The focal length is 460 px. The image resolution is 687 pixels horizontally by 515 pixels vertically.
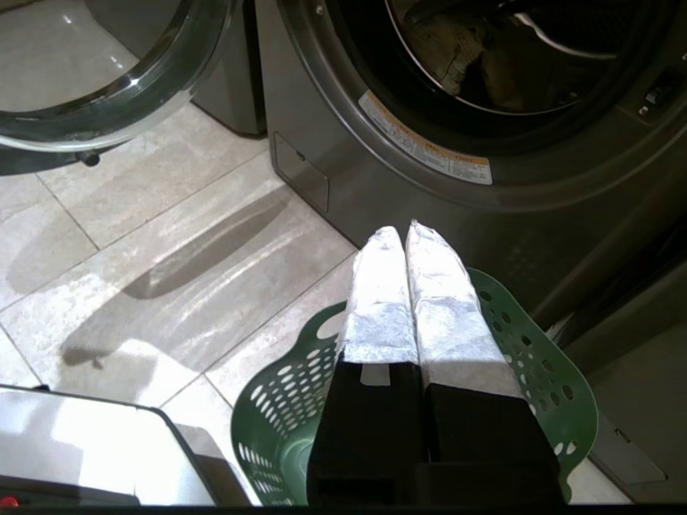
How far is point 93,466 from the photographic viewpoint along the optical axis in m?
0.52

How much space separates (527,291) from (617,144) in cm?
26.2

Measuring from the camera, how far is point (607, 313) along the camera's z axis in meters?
0.59

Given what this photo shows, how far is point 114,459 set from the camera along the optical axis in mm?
525

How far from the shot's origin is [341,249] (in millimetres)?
958

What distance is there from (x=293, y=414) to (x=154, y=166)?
0.66 metres

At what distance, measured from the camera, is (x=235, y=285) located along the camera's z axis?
908 mm

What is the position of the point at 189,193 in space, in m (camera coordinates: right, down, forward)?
(-0.331, -0.139, 1.015)

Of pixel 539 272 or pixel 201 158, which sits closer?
pixel 539 272

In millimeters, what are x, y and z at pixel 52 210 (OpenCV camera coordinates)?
(-600, -97, 975)

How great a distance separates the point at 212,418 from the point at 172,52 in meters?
0.56

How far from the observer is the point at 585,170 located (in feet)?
1.60

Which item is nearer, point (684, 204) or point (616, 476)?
point (684, 204)

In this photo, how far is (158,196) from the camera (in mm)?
1007

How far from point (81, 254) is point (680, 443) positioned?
1.05 metres

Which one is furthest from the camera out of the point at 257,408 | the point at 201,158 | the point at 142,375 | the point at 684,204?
the point at 201,158

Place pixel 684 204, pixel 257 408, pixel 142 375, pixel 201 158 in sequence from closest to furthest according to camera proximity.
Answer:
pixel 684 204, pixel 257 408, pixel 142 375, pixel 201 158

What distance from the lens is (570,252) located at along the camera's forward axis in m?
0.56

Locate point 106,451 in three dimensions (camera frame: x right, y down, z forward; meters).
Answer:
(-0.267, 0.219, 0.528)

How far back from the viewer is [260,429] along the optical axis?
60.2 cm

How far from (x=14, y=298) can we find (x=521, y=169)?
906 mm

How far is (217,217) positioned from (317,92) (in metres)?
0.38

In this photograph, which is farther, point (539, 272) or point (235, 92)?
point (235, 92)
